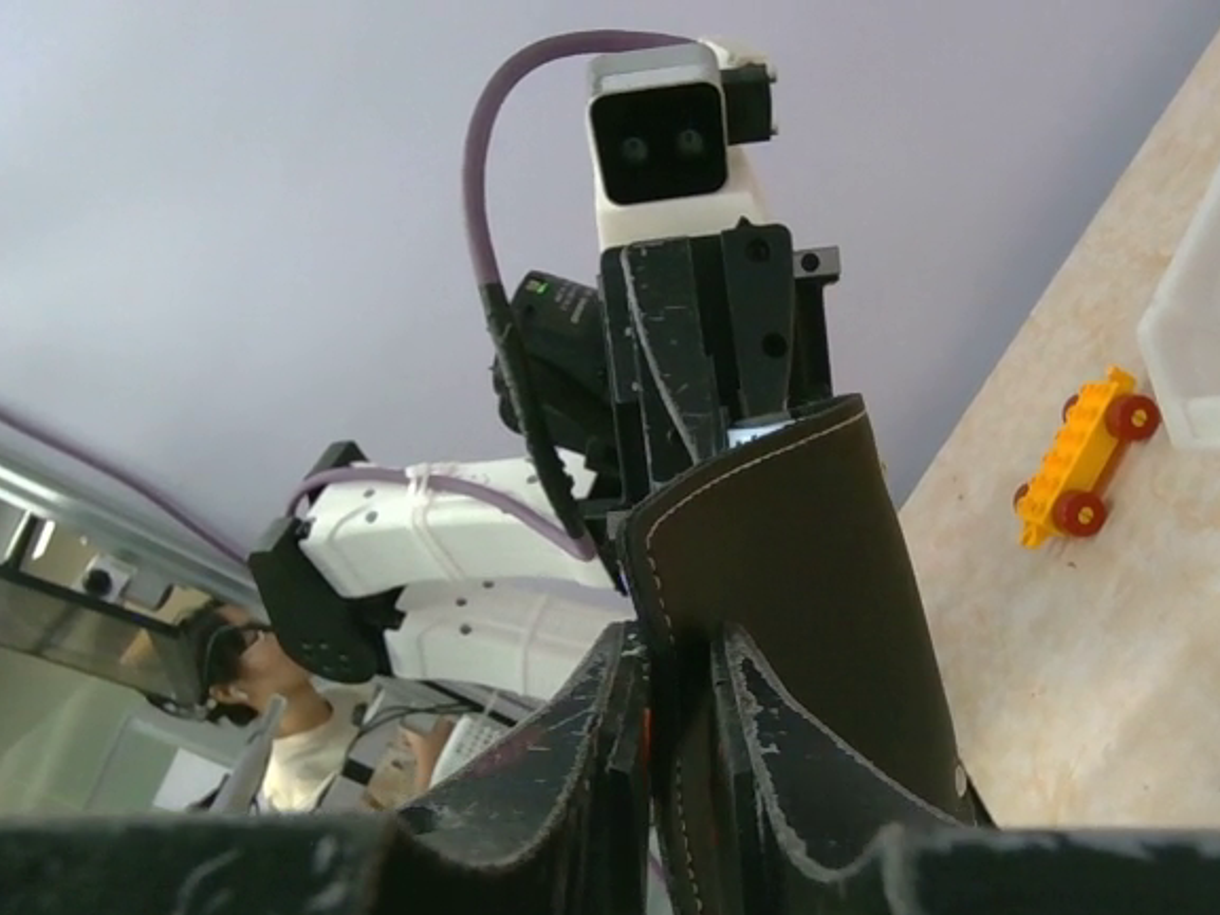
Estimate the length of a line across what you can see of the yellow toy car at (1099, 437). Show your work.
Actual size ≈ 11.3 cm
Endpoints: (1039, 544), (1133, 378)
Size in pixels = √((1133 − 1039)² + (544 − 378)²) = 191 px
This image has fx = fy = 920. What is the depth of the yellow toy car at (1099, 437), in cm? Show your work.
Distance from the camera = focal length × actual size ÷ size in pixels = 920 × 11.3 ÷ 191 = 54.4 cm
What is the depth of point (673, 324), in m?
0.275
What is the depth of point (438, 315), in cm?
77.9
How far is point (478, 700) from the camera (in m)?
0.862
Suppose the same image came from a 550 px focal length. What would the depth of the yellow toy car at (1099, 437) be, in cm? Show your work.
Distance from the camera = focal length × actual size ÷ size in pixels = 550 × 11.3 ÷ 191 = 32.5 cm
